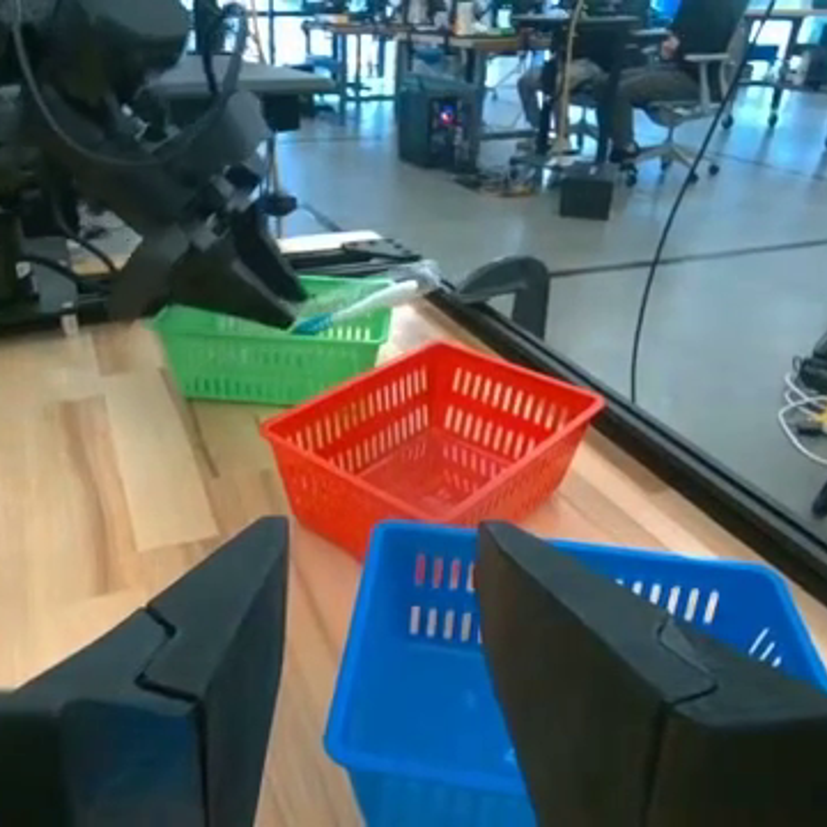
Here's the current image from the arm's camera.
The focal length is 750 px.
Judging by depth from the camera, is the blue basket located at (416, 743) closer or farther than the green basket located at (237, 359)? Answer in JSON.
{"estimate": "closer"}

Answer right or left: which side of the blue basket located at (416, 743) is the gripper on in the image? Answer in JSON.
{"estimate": "left"}

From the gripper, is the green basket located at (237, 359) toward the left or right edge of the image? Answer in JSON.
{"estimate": "left"}

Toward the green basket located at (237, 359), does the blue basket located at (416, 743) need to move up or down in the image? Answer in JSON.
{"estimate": "up"}

